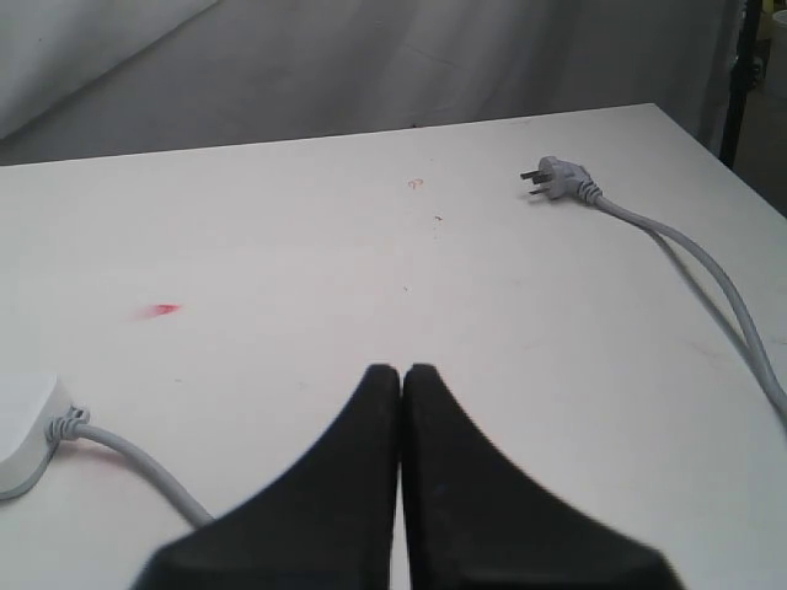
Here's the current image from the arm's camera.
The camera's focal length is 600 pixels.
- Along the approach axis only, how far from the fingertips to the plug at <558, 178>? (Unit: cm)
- Roughly 39.7cm.
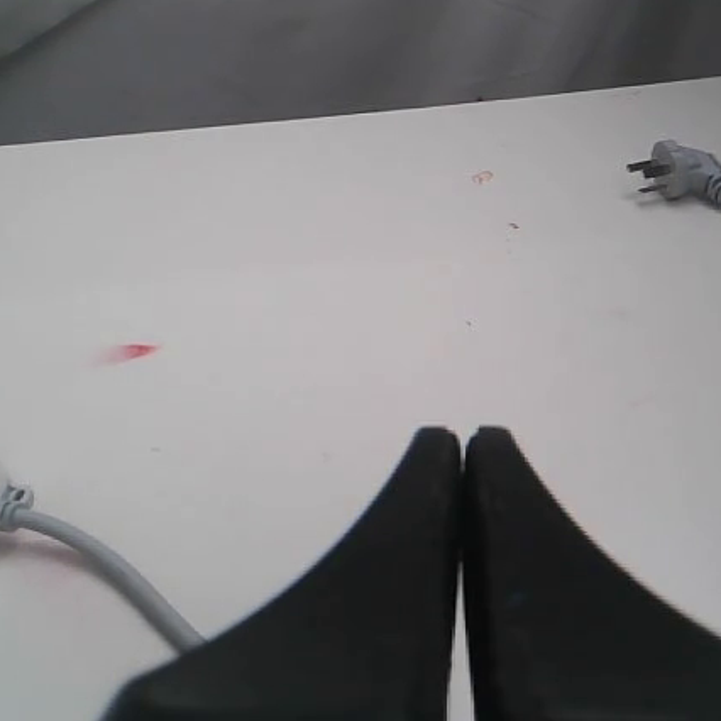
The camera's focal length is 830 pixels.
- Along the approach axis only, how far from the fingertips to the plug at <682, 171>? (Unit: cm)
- Roughly 39.7cm.
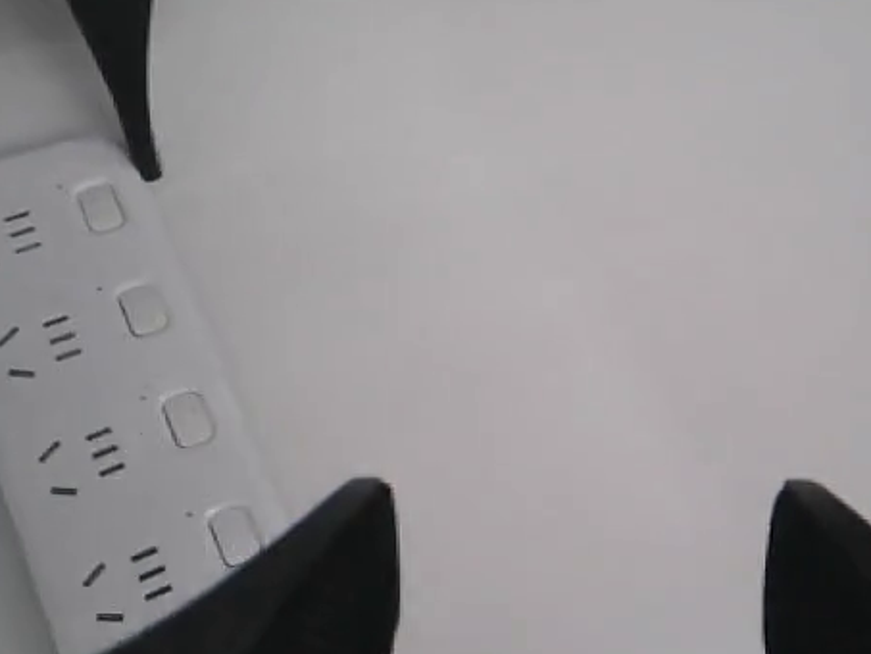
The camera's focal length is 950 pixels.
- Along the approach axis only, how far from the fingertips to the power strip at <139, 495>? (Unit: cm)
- Roughly 16.0cm.
